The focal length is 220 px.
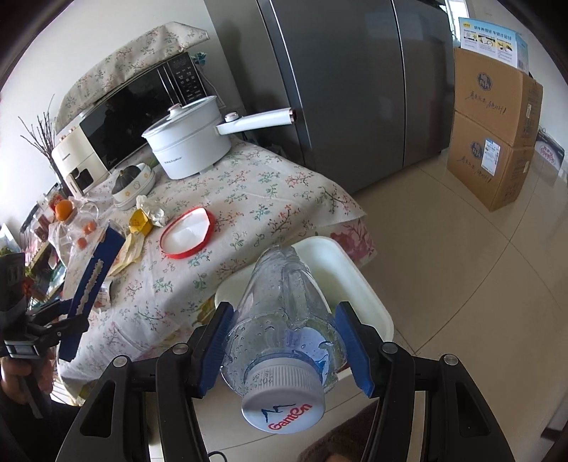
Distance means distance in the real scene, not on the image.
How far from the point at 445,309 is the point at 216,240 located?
1.920 feet

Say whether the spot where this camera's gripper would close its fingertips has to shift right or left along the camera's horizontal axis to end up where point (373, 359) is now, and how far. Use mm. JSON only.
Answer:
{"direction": "right", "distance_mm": 31}

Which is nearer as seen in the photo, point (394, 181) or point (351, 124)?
point (351, 124)

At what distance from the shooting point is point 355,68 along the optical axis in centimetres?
41.2

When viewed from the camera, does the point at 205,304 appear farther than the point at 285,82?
No

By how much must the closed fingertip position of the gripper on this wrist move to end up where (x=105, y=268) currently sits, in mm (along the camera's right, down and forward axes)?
(-178, -18, 31)

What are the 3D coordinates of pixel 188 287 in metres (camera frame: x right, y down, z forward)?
(-0.151, 0.058, 0.314)

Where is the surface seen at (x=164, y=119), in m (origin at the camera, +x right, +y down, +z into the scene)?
(-0.362, -0.389, 0.494)

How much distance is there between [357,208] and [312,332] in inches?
13.73

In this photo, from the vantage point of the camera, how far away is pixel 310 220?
38.3 centimetres

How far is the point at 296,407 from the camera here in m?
0.065

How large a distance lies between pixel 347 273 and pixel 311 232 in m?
0.111

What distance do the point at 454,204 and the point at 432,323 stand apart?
0.497 meters

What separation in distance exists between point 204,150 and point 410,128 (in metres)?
0.723

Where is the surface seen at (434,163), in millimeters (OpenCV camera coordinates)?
(711, -415, 806)

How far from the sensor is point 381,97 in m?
0.504

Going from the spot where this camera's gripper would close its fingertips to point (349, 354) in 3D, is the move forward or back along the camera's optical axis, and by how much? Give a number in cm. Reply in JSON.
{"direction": "back", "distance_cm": 4.3}

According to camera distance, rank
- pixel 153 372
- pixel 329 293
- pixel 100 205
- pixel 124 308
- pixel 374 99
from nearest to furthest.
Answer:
pixel 153 372, pixel 124 308, pixel 329 293, pixel 374 99, pixel 100 205

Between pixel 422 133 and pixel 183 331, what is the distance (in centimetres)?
103.6

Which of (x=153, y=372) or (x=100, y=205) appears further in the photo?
(x=100, y=205)

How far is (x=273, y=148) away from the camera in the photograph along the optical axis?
75.9cm

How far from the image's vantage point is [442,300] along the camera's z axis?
47.7 cm

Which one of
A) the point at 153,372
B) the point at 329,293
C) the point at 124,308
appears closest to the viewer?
the point at 153,372

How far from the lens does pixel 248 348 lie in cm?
8.7

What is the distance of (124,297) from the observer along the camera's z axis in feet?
1.082

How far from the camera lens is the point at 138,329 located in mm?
299

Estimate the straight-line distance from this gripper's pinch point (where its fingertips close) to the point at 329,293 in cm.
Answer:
31.4
